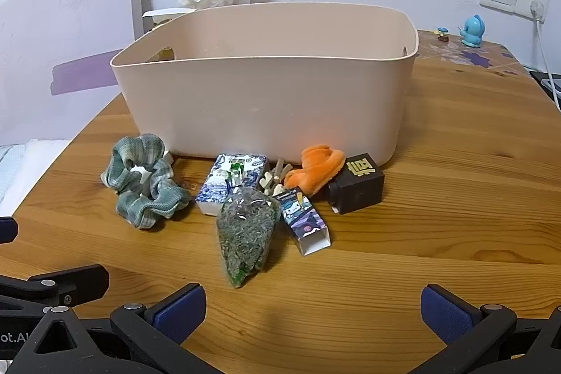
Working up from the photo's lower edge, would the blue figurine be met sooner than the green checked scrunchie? no
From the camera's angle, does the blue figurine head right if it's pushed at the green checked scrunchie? no
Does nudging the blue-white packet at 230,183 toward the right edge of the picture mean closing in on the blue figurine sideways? yes
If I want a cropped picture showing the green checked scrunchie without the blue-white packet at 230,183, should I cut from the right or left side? right
